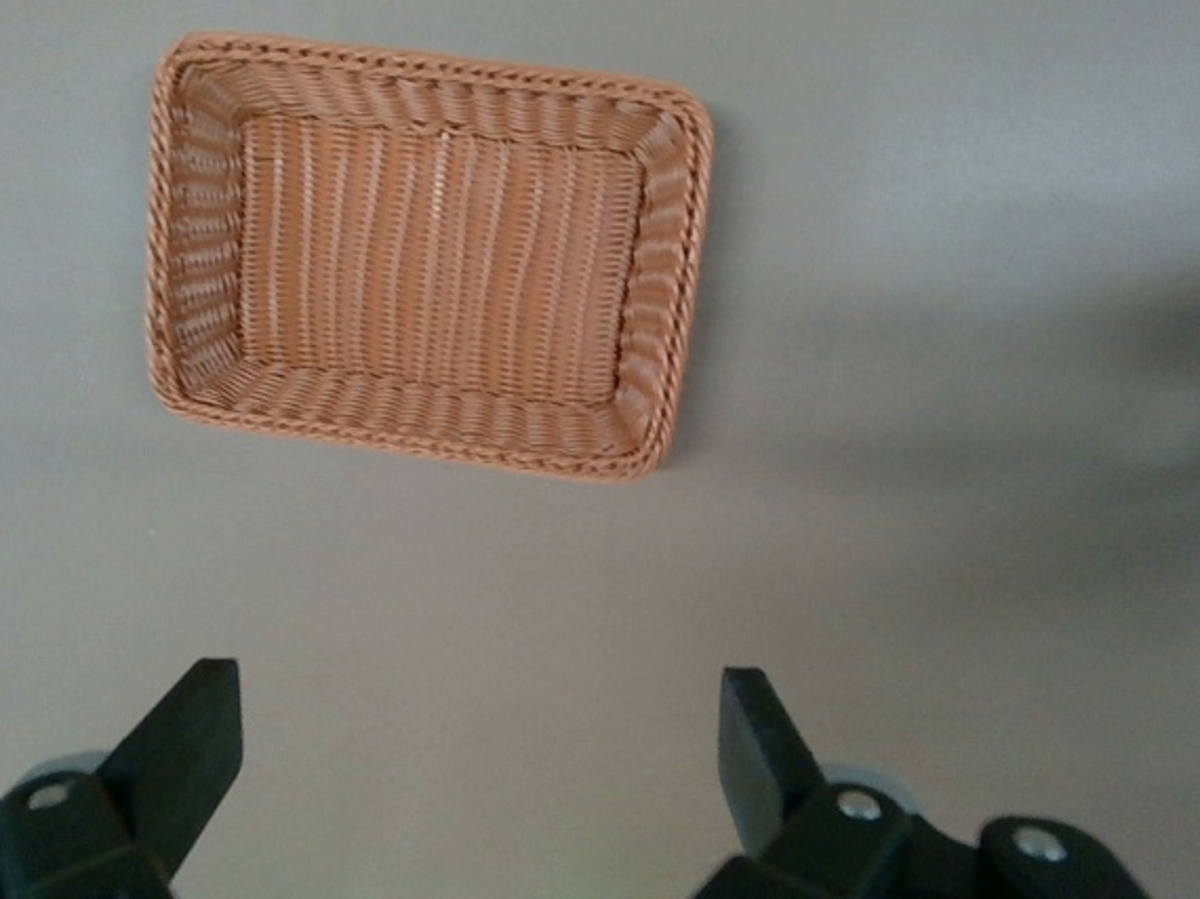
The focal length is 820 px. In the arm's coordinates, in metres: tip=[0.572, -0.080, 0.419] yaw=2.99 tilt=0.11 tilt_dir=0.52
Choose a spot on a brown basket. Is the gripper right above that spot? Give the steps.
Brown basket: pixel (426, 255)
Going straight down, the gripper lands at: (568, 399)
Error right in the picture ≈ -0.096 m
Error up in the picture ≈ 0.102 m
Picture right, in the arm's axes = (cos(yaw), sin(yaw)) = (cos(2.99), sin(2.99)) = (-0.989, 0.151)
Picture up, in the arm's axes = (-sin(yaw), cos(yaw)) = (-0.151, -0.989)
Move = error right × picture right + error up × picture up = -0.096 × (-0.989, 0.151) + 0.102 × (-0.151, -0.989) = (0.080, -0.115) m
New position = tip + move = (0.572, -0.080) + (0.080, -0.115) = (0.652, -0.195) m
Distance to move = √(0.080² + (-0.115)²) = 0.140 m
Lined up (within 0.02 m)? 0.140 ≥ 0.02, so no
